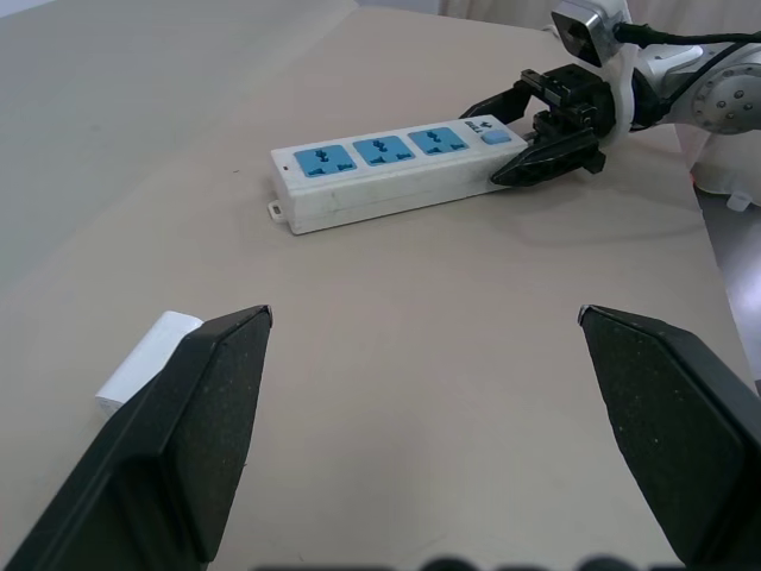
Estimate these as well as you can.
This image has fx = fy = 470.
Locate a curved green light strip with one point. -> I don't see a curved green light strip.
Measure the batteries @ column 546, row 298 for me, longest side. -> I can't find the batteries in this picture.
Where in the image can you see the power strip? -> column 392, row 174
